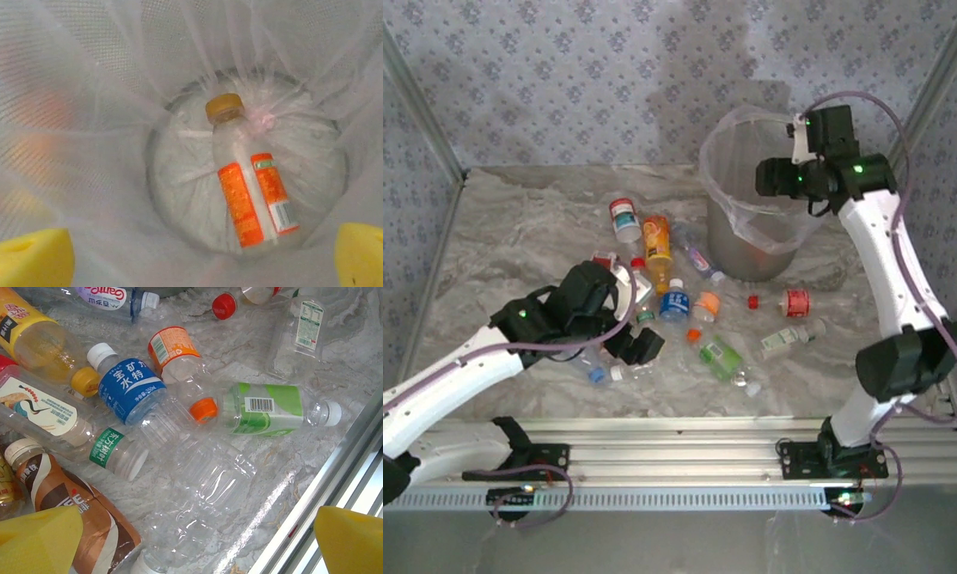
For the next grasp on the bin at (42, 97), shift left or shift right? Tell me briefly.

The lateral correction needed for the bin at (42, 97) is to the left.

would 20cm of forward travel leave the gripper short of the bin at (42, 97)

No.

